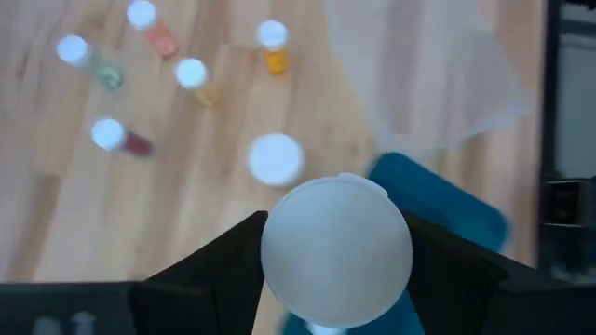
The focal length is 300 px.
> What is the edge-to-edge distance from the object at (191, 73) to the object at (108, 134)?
2.4 inches
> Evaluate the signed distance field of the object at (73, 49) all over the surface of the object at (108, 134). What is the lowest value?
2.3 inches
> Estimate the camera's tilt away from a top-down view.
9°
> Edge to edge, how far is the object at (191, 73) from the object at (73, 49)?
3.2 inches
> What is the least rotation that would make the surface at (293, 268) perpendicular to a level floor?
81°
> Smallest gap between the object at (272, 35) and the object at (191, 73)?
2.1 inches
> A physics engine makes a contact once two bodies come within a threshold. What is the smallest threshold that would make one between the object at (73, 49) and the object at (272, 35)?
6.0 inches
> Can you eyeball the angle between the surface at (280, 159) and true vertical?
89°
